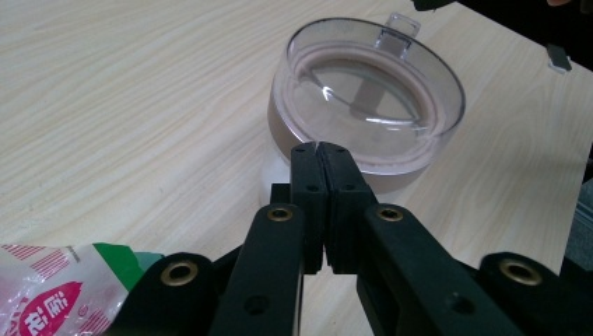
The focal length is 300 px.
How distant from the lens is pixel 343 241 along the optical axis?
82 millimetres

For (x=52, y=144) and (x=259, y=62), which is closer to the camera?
(x=52, y=144)

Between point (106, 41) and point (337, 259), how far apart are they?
0.286 m

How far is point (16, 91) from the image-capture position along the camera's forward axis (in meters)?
0.219

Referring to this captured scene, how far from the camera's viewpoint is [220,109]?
0.240 m

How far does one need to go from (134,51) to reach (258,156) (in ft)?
0.493

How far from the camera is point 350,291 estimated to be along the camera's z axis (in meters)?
0.180

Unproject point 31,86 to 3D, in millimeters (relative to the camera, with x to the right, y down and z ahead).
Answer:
(-197, -61, 224)

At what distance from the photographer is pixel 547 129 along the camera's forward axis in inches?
11.62

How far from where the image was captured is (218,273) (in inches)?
2.64

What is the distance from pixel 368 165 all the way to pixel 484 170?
184 millimetres

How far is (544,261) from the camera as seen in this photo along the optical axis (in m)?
0.214

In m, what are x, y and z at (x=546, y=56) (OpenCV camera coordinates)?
(0.308, -0.138, 0.371)

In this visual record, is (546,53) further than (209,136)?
Yes

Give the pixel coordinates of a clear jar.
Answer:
(367,98)

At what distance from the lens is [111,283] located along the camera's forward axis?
0.393 ft

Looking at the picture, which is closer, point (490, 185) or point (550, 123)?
point (490, 185)

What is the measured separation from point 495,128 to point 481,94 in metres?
0.045
